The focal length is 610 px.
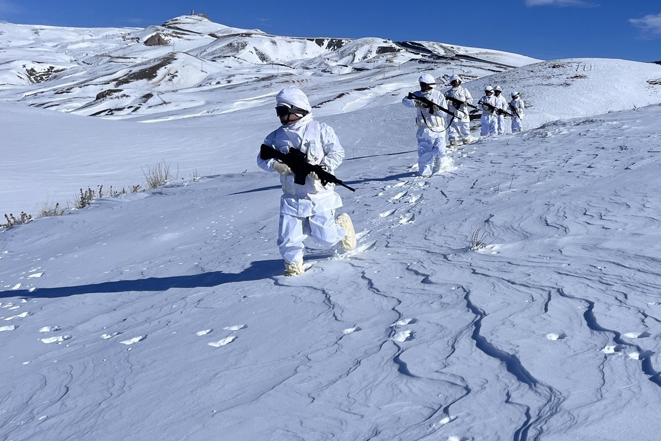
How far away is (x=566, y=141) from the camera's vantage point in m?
10.7

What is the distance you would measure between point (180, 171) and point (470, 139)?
7.39m

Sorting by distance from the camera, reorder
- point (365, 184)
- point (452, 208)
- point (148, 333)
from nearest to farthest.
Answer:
1. point (148, 333)
2. point (452, 208)
3. point (365, 184)

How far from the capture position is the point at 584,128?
11.7 meters

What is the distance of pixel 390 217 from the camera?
6984 mm

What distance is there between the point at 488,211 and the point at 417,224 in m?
0.74

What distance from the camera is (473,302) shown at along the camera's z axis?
3.42m

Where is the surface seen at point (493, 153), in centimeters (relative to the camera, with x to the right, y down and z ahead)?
(296, -123, 1105)

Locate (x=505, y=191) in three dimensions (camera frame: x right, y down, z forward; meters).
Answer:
(2.18, -0.36, 7.54)

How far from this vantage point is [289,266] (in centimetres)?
479

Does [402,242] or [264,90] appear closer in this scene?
[402,242]

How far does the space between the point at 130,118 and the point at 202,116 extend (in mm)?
8543

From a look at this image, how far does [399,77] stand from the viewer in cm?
4139

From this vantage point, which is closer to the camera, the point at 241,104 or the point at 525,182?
the point at 525,182

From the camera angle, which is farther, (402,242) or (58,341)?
(402,242)

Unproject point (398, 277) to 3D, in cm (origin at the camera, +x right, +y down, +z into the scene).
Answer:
(48, 40, 429)

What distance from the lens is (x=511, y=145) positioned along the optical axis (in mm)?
11629

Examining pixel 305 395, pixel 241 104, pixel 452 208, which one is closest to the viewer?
pixel 305 395

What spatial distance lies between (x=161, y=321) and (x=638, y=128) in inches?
376

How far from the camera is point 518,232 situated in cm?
531

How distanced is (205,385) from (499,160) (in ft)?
26.9

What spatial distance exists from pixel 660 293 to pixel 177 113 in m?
35.3

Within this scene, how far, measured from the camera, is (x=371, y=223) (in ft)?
22.3
